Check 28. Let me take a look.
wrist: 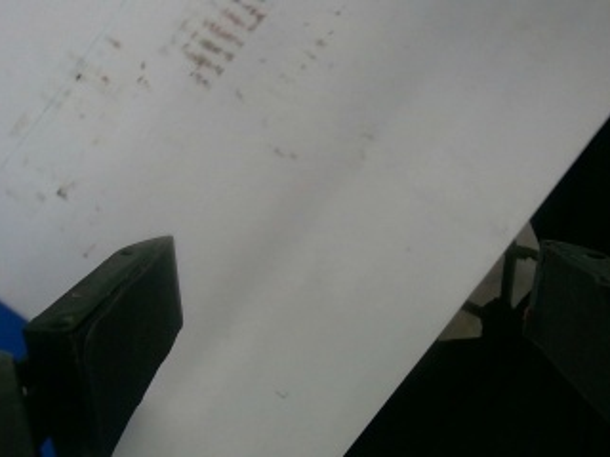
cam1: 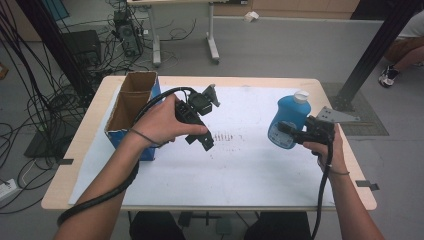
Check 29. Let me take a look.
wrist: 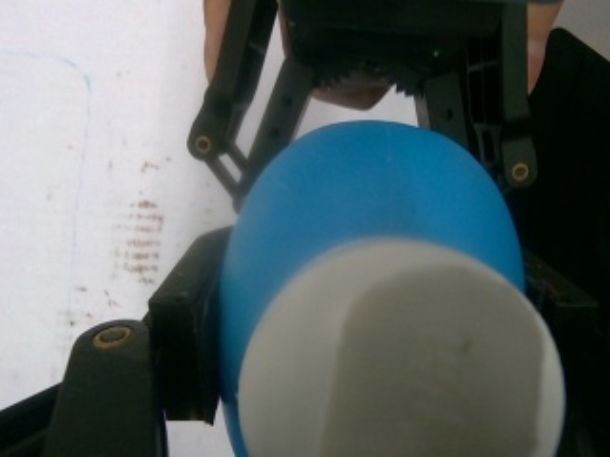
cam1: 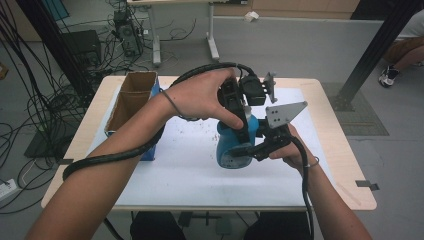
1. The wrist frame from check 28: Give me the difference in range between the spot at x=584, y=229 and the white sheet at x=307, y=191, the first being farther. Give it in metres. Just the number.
0.141
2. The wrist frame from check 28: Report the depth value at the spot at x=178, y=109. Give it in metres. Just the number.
0.271
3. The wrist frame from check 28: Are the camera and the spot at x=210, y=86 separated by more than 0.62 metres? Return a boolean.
False
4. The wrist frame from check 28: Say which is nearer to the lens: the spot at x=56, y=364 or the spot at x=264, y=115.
spot at x=56, y=364
